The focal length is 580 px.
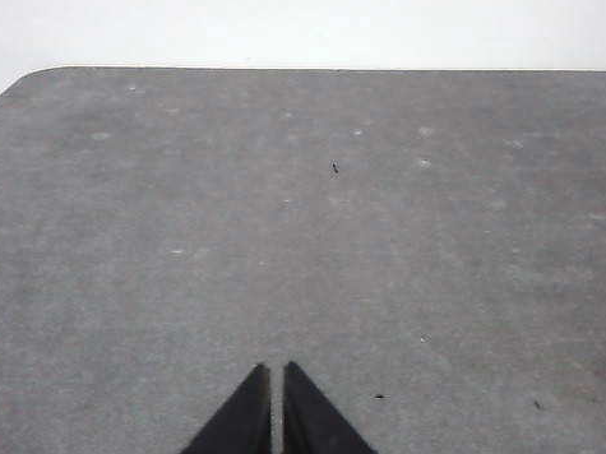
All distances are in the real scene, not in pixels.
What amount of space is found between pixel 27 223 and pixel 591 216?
40.1cm

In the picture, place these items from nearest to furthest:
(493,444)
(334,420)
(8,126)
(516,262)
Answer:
(334,420) → (493,444) → (516,262) → (8,126)

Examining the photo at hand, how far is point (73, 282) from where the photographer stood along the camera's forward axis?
0.34 m

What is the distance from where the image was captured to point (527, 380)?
0.946 ft

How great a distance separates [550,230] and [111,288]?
296mm

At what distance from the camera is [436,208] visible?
434mm

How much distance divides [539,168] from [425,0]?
0.29 meters

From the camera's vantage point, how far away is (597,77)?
0.72m

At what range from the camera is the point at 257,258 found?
1.214 feet

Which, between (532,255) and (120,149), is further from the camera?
(120,149)

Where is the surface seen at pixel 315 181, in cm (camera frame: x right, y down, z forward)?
(1.0, -3.6, 46.4)

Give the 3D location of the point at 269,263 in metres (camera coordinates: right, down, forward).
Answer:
(-0.021, 0.023, 0.366)

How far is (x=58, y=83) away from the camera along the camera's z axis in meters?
0.65

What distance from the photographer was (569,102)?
64.0cm

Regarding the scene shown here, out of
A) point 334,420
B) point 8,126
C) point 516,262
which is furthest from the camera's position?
point 8,126

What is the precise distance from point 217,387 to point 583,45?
2.191 ft

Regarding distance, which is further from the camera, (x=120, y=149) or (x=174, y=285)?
(x=120, y=149)

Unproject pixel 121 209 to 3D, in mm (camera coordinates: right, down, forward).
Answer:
(-132, -13, 417)

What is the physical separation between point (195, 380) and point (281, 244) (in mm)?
129

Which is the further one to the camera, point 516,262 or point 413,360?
point 516,262

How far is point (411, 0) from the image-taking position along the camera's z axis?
0.69 m

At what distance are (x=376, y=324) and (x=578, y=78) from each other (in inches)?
21.18

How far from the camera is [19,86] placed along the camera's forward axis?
643 mm
